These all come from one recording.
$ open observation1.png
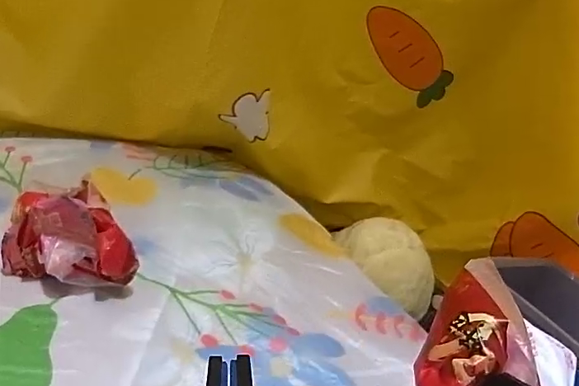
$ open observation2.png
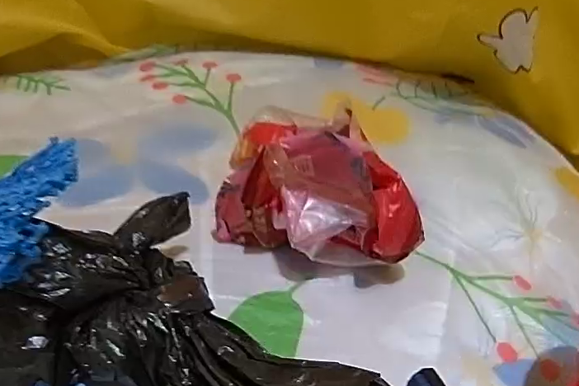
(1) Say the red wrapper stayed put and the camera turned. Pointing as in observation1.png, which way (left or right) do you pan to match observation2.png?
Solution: Left
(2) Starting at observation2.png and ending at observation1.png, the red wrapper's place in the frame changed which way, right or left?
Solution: Left
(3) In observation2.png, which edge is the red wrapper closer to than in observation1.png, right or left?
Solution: Right
